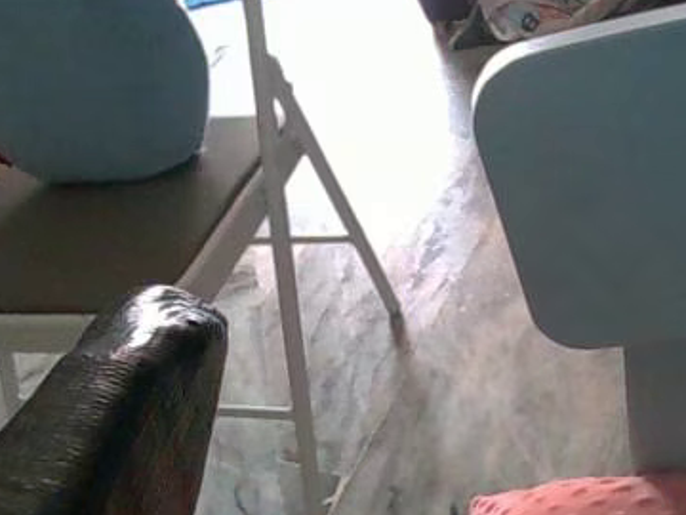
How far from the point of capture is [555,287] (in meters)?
0.438

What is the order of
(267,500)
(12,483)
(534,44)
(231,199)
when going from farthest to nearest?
1. (267,500)
2. (231,199)
3. (534,44)
4. (12,483)

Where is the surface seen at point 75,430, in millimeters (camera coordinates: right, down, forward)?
(-22, 15, 68)

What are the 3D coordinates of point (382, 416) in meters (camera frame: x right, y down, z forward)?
(0.056, 0.218, 1.056)

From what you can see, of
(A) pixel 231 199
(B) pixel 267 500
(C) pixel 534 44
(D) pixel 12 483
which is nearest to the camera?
(D) pixel 12 483

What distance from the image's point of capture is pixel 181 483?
0.281 feet

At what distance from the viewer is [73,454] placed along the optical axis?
0.215 feet

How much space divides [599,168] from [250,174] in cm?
51.3

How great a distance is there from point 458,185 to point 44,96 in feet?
2.418

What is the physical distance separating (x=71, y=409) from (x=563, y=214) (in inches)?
14.76

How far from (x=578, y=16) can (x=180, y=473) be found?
1317 millimetres

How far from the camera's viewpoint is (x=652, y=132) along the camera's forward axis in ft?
1.261

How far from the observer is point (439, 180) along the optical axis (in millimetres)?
1411

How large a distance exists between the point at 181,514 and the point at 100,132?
2.737 ft

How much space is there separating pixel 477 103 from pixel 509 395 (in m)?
0.695

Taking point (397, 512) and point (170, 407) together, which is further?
point (397, 512)

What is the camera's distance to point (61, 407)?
0.072 m

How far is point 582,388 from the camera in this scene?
999mm

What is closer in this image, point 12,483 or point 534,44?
point 12,483

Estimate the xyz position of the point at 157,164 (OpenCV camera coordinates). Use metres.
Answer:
(-0.199, -0.100, 0.880)

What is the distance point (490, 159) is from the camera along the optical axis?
0.407 meters

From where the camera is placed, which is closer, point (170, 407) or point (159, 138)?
point (170, 407)

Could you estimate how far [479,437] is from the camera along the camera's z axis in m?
0.987
